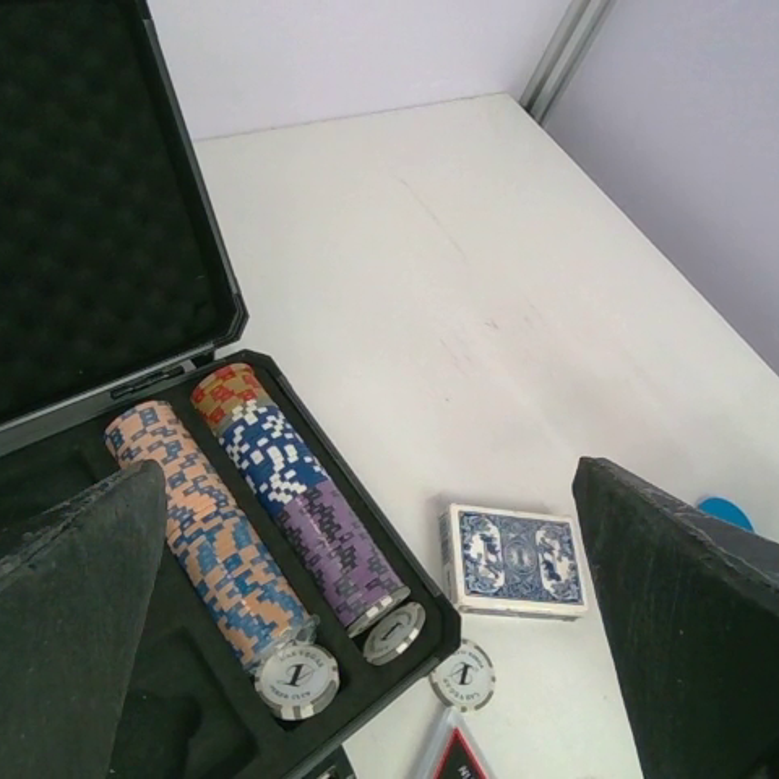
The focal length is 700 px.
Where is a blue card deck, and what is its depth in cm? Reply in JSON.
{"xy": [510, 550], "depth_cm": 44.0}
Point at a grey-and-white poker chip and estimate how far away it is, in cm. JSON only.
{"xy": [296, 677], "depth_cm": 33.1}
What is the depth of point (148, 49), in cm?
37.8
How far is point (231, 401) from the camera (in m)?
0.383
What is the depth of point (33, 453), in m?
0.349
